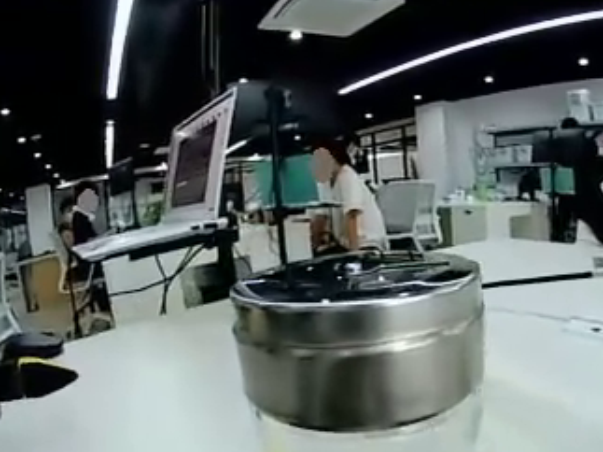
> Can you tell me whether pixel 497,288 or the white table at 155,417 is closer to the camera?
white table at 155,417
> Verify: pixel 514,318 has smaller depth from the camera than pixel 51,191. True or false?
true
> Seen from the camera, which is farther off, pixel 256,353 or pixel 600,329?
pixel 600,329
> Tell me the distance from the viewpoint to pixel 568,342. (Unit: cm) Number only.
28.1
> Give the 3D distance separating pixel 51,191 and the white table at 155,417. (Unit: cm) Number only.
578.9
> What's the distance between pixel 514,318 and pixel 600,329 in cm? Number only.
9.7
> What's the distance to pixel 176,178 from the camera position in cm? Number only.
87.0
